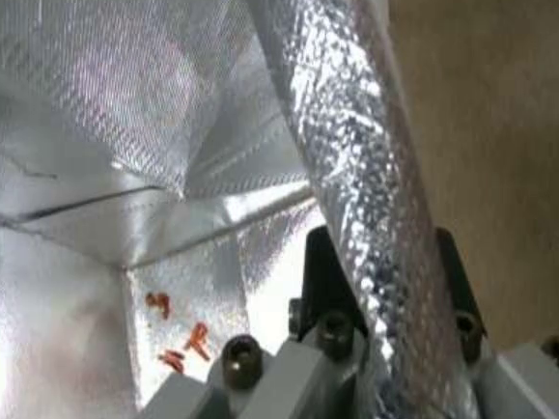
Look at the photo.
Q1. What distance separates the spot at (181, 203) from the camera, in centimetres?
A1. 27.0 cm

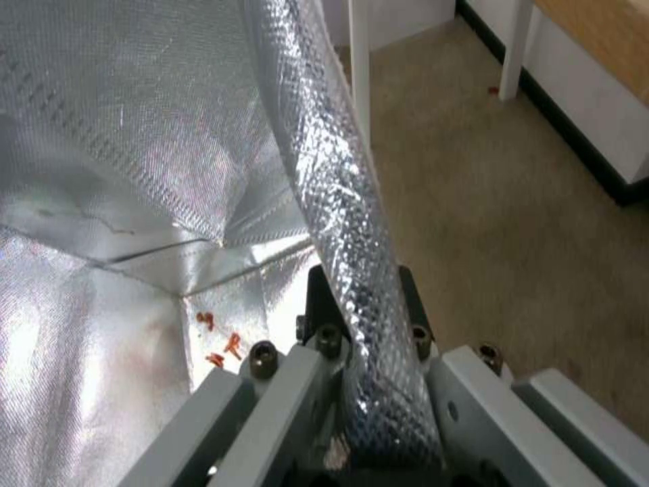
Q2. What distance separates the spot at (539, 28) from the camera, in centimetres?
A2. 96.5 cm

